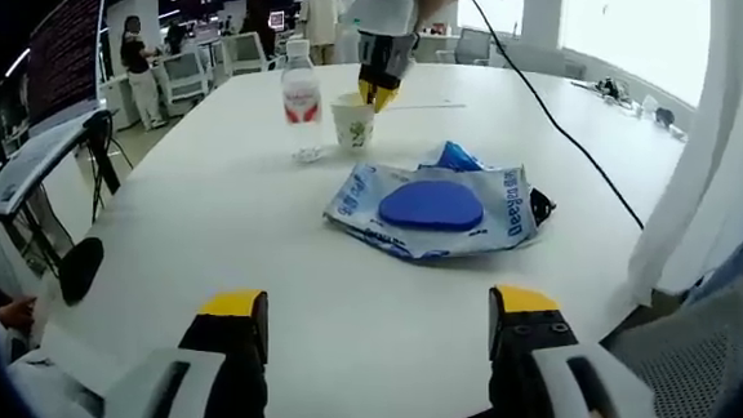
Which is narrower in reality: the paper cup or the blue-and-white plastic bag seen at (503, 191)?
paper cup
Across the image, toward the blue-and-white plastic bag seen at (503, 191), which way does the paper cup need to go? Left or right?
right
Across the image, toward the blue-and-white plastic bag seen at (503, 191), which way does the bottle need to go? Left or right?
right
in the picture, is the bottle down or up relative to the blue-and-white plastic bag seen at (503, 191)?
up
